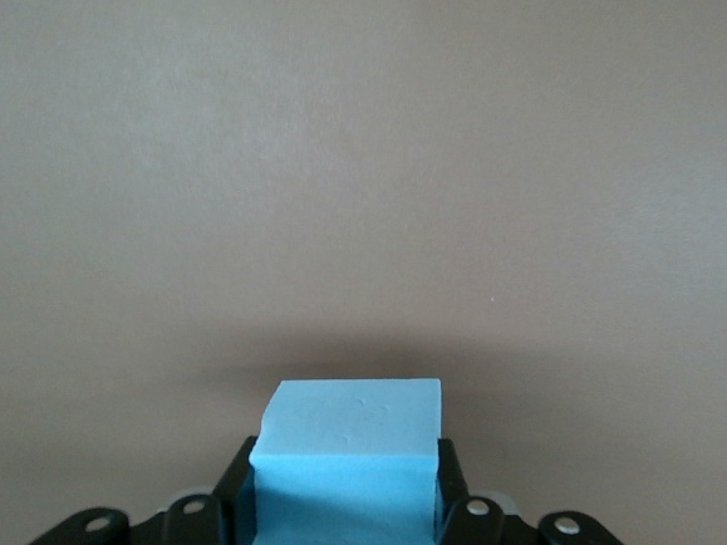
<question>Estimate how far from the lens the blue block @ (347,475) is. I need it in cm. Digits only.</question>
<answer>14</answer>
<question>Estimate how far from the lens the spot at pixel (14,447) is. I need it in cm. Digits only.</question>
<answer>22</answer>
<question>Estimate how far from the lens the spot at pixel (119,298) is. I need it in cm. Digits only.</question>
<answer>22</answer>
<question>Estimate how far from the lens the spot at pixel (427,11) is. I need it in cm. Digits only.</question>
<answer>21</answer>
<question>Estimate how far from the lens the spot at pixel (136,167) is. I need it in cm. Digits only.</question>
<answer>21</answer>
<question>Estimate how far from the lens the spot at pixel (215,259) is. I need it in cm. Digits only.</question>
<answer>22</answer>
